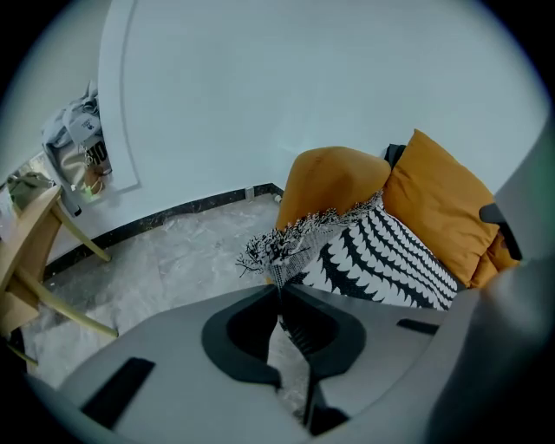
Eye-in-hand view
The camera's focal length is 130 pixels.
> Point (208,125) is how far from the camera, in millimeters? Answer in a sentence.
I'd say 510 millimetres.
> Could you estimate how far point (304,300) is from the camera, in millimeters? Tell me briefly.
Roughly 77 millimetres from the viewpoint.
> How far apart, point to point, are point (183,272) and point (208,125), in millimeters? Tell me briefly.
Looks like 699 millimetres.
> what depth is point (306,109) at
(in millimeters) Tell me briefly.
Roughly 693 millimetres.
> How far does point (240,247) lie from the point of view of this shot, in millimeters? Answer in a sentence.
Its depth is about 640 millimetres.
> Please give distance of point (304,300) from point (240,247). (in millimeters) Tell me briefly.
roughly 604 millimetres
